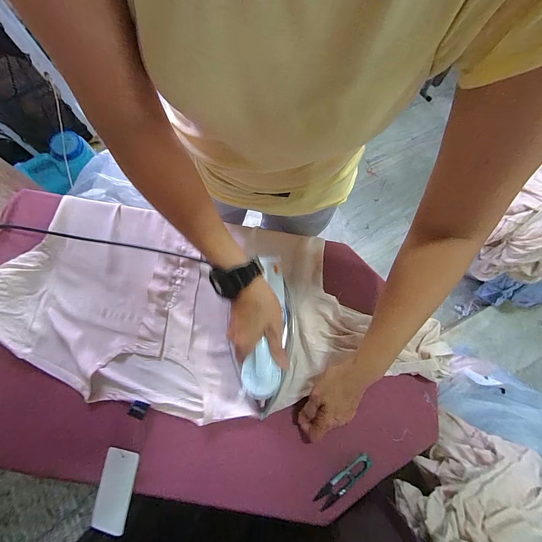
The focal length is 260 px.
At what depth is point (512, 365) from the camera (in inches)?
48.55

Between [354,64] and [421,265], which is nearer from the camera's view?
[354,64]

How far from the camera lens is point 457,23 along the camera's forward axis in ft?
0.558

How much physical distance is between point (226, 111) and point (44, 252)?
463 mm

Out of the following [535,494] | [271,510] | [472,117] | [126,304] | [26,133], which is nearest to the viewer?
[472,117]

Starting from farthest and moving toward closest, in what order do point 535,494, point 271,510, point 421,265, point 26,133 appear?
1. point 26,133
2. point 535,494
3. point 271,510
4. point 421,265

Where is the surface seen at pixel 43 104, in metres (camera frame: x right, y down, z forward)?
(-1.067, -0.783, 1.234)

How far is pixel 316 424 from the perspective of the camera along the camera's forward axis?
0.383 meters

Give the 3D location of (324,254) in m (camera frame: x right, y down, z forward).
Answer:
(0.106, -0.033, 0.525)

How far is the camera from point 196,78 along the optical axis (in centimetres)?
20.7

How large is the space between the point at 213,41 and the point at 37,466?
0.774 m

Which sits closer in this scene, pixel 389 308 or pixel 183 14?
pixel 183 14

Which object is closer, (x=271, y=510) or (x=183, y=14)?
(x=183, y=14)

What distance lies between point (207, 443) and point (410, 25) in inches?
21.24

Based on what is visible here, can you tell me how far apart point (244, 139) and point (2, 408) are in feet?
1.839

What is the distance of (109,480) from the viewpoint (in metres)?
0.379

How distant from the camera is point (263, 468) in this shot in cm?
41.0

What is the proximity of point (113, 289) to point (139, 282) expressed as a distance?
48 mm

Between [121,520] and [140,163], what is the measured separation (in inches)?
19.25

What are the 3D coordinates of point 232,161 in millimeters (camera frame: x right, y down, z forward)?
(-51, -147, 352)

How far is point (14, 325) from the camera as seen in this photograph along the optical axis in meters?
0.444

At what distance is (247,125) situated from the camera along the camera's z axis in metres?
0.257

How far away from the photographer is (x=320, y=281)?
50.0 cm
